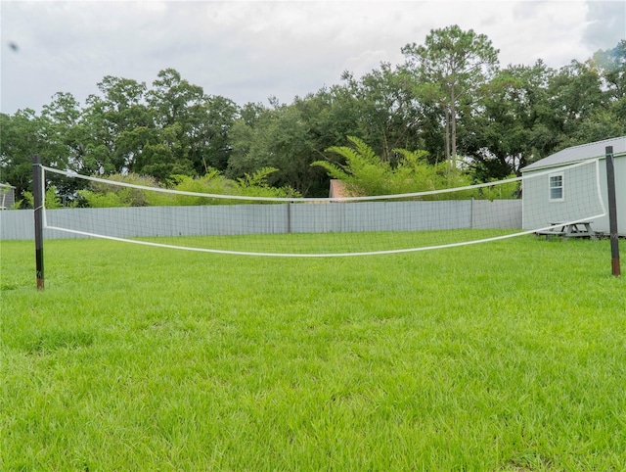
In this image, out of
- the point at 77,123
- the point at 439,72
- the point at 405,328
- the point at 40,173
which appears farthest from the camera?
the point at 77,123

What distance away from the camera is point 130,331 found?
9.49 ft

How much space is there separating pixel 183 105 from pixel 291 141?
11.6 metres

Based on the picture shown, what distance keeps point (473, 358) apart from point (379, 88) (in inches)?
1028

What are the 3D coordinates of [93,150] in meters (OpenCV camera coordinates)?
(-15.21, -5.93, 27.75)

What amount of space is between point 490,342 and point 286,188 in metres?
18.4

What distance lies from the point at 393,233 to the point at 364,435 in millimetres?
11412

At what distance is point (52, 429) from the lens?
163 cm

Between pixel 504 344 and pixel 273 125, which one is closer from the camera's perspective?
pixel 504 344

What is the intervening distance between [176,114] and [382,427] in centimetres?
3384

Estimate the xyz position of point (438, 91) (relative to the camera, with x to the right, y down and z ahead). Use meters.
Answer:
(6.94, -7.97, 22.12)

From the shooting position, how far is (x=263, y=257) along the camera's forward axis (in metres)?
7.25

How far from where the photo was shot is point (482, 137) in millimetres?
25578

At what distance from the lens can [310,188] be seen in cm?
3050

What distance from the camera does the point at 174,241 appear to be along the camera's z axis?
1142 centimetres

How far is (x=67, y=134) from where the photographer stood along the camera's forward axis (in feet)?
91.7

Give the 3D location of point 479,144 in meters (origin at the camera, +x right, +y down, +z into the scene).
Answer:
(11.02, -6.04, 26.47)

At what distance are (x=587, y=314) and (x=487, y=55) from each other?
23122 mm

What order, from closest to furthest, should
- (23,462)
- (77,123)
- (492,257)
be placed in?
(23,462) → (492,257) → (77,123)

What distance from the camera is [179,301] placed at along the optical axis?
3803 millimetres

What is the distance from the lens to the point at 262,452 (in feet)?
4.78

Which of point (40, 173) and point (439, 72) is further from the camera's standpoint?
point (439, 72)

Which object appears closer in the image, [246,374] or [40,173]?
[246,374]
